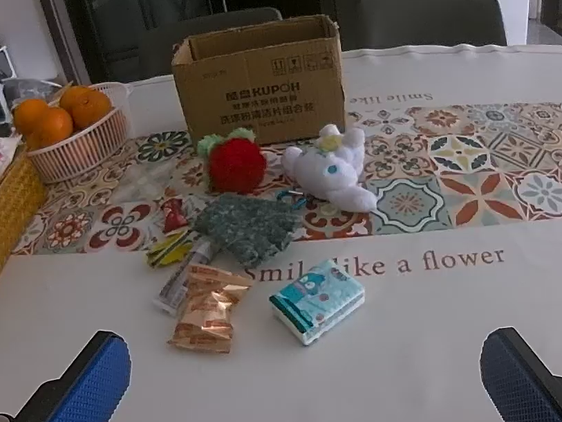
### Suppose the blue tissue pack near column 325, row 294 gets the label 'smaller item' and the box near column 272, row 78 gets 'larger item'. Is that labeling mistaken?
No

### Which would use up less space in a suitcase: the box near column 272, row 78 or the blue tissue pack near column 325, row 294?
The blue tissue pack

